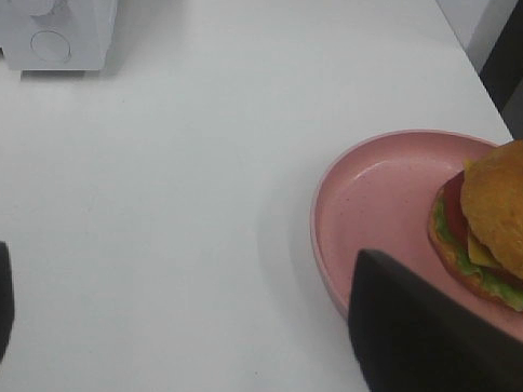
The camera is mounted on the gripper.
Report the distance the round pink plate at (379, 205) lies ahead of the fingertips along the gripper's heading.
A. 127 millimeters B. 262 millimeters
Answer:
B
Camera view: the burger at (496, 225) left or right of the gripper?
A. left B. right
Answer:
B
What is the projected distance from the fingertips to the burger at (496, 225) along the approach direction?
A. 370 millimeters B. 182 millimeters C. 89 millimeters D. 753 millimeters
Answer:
B
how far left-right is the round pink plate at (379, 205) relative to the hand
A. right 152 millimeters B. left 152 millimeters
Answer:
A
